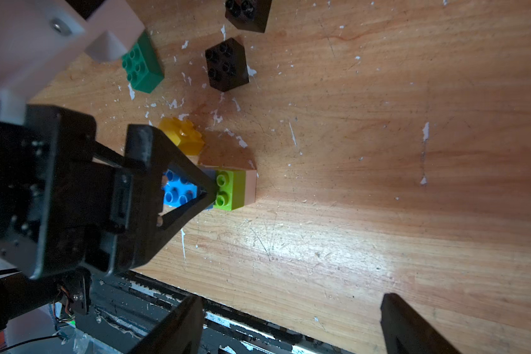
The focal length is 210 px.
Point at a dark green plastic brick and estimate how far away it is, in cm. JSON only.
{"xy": [140, 64], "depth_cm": 23.2}
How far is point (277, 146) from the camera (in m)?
0.201
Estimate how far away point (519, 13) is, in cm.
13.1
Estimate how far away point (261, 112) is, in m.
0.205
